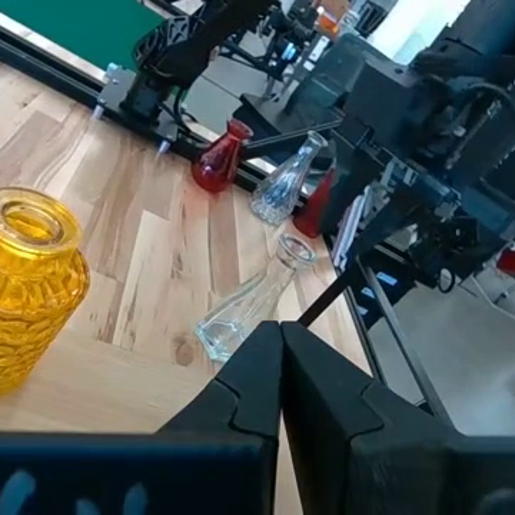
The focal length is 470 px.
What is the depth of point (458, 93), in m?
0.28
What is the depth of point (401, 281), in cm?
88.5
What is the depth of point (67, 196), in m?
0.49
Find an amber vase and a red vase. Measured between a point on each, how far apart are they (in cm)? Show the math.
Amber vase: at (5, 281), depth ≈ 20.0 cm
Red vase: at (215, 166), depth ≈ 67.2 cm
Difference in the image plane ≈ 16.0 cm
Depth difference = 67.2 - 20.0 = 47.2 cm
Straight-line distance = √(difference in the image plane² + depth difference²) = √(16.0² + 47.2²) = 49.8 cm
